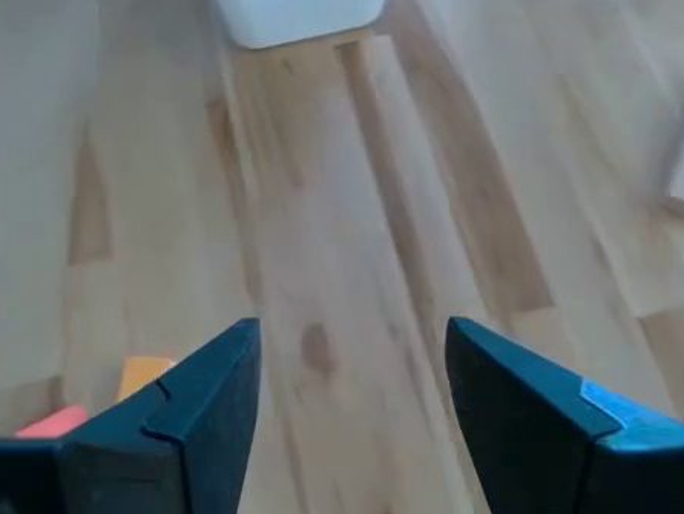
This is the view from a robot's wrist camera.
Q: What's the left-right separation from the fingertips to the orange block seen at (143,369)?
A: Left: 11.1 centimetres
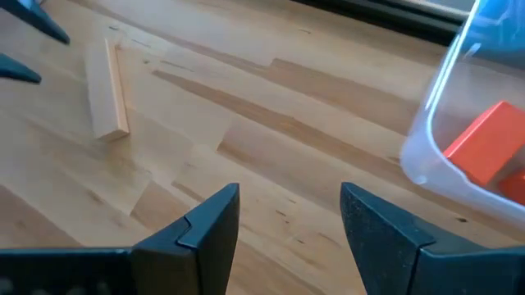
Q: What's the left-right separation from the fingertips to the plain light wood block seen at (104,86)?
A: Left: 19.2 centimetres
